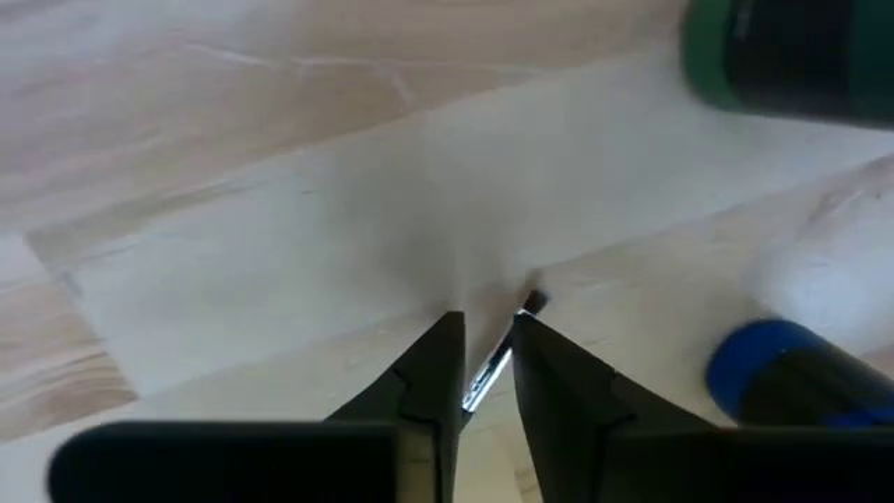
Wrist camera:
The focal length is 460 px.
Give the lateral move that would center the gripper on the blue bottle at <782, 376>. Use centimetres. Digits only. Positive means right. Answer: 7.5
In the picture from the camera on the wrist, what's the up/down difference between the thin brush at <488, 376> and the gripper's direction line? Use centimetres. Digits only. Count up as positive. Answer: -1.5
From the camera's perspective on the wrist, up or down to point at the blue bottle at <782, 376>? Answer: down
